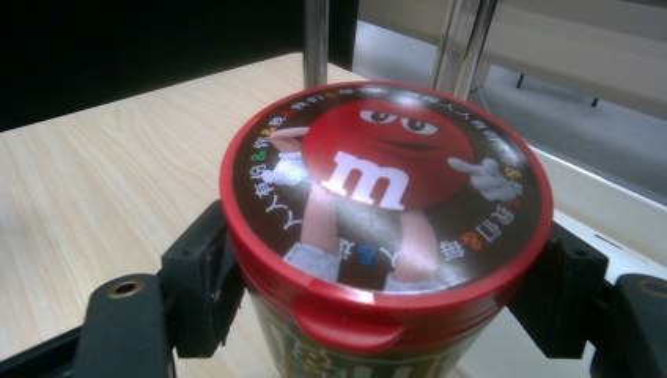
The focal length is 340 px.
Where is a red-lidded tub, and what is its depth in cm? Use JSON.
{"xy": [387, 203], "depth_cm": 6.4}
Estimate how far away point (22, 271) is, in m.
0.27
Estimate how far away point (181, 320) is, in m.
0.07
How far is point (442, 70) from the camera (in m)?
1.80
